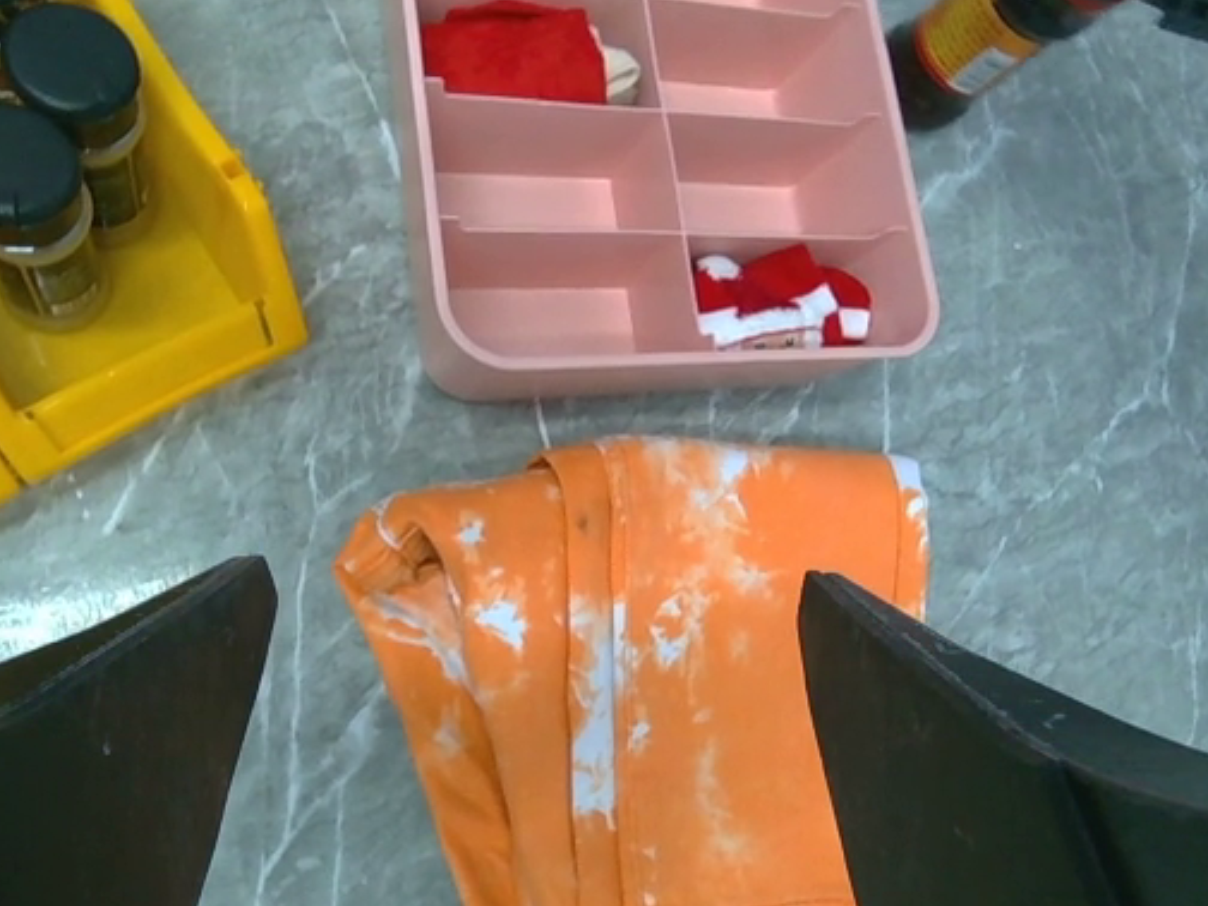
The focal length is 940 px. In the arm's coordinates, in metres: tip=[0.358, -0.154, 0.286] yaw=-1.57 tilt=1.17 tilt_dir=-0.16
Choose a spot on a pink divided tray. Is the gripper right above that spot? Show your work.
Pink divided tray: pixel (806, 156)
Where the gripper would land: (338, 668)
Gap right in the image ≈ 0.208 m
Gap up in the image ≈ 0.261 m
Image right, in the arm's axes = (cos(yaw), sin(yaw)) = (cos(-1.57), sin(-1.57)) = (0.001, -1.000)
Image up, in the arm's axes = (-sin(yaw), cos(yaw)) = (1.000, 0.001)
Move = gap right × image right + gap up × image up = 0.208 × (0.001, -1.000) + 0.261 × (1.000, 0.001) = (0.261, -0.208) m
New position = tip + move = (0.358, -0.154) + (0.261, -0.208) = (0.619, -0.362) m
Length of the move = √(0.261² + (-0.208)²) = 0.334 m
Lined up (within 0.02 m)? 0.334 ≥ 0.02, so no
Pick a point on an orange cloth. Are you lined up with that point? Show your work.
Orange cloth: pixel (578, 619)
Where the gripper would land: (338, 668)
Gap right in the image ≈ 0.090 m
Gap up in the image ≈ 0.020 m
Image right, in the arm's axes = (cos(yaw), sin(yaw)) = (cos(-1.57), sin(-1.57)) = (0.001, -1.000)
Image up, in the arm's axes = (-sin(yaw), cos(yaw)) = (1.000, 0.001)
Move = gap right × image right + gap up × image up = 0.090 × (0.001, -1.000) + 0.020 × (1.000, 0.001) = (0.020, -0.090) m
New position = tip + move = (0.358, -0.154) + (0.020, -0.090) = (0.378, -0.244) m
Length of the move = √(0.020² + (-0.090)²) = 0.092 m
Lined up (within 0.02 m)? 0.092 ≥ 0.02, so no
